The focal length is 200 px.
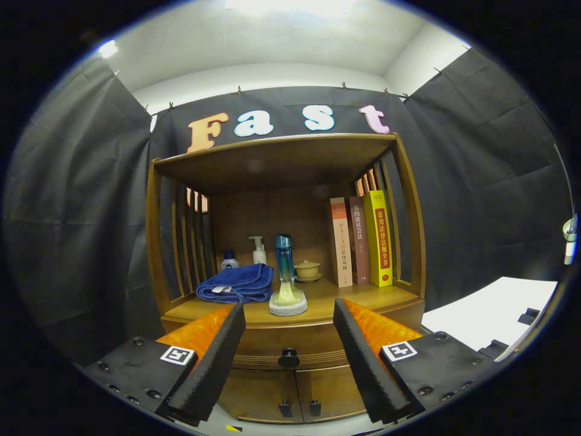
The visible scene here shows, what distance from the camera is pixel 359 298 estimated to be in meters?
0.391

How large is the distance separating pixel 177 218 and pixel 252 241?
29.9 centimetres

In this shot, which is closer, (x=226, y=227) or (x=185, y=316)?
(x=185, y=316)

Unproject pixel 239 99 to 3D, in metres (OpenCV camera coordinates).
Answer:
(-0.372, -1.039, 1.208)

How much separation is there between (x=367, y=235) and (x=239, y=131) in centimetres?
108.5

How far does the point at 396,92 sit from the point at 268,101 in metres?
1.161

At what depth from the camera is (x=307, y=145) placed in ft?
1.324

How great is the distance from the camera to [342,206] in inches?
21.00

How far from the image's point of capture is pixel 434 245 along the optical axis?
0.965 m

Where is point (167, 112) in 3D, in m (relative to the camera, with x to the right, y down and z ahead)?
(-1.017, -1.036, 1.189)

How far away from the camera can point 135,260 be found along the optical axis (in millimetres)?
808

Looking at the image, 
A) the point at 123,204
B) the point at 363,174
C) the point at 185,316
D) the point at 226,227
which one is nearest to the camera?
the point at 185,316

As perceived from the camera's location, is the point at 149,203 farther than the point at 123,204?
No

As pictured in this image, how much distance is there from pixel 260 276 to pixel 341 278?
0.221m

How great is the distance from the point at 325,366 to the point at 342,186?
26.14 inches

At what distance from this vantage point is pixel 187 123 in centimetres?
117.0

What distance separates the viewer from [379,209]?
1.542 feet

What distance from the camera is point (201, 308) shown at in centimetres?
38.8

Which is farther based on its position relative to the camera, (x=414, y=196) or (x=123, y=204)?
(x=123, y=204)

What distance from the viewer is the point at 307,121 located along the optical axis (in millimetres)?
1143

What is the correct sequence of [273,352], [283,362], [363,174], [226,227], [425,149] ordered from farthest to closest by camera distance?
[425,149], [226,227], [363,174], [273,352], [283,362]

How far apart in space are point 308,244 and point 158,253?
489 millimetres

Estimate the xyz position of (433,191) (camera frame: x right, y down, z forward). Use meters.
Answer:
(0.913, -0.204, 1.023)
